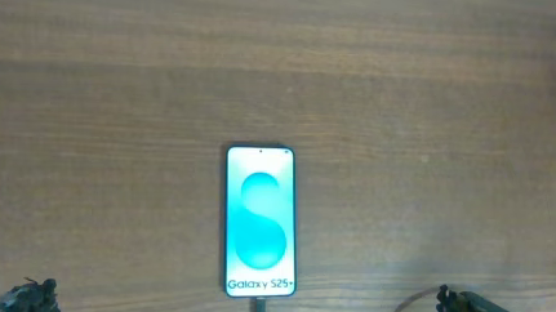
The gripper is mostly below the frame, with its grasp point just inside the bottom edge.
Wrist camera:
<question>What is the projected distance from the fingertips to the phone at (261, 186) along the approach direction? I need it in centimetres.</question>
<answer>32.4 cm.</answer>
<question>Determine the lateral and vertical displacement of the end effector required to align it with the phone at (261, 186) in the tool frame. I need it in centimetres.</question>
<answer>0.4 cm right / 14.9 cm down.</answer>
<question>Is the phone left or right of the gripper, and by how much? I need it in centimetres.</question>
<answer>0.4 cm right.</answer>
